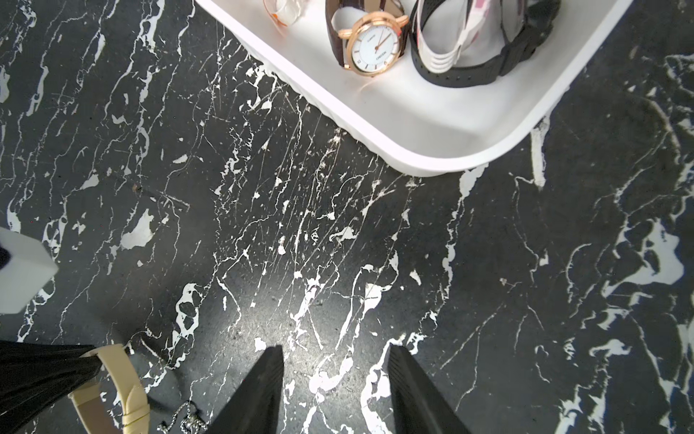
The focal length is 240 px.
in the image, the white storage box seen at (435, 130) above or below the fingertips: Above
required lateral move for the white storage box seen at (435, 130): Right
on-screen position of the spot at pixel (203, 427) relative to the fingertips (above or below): Below
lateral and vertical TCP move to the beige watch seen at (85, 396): Left: 21 cm, down: 12 cm
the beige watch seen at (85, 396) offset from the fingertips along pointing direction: 5 cm
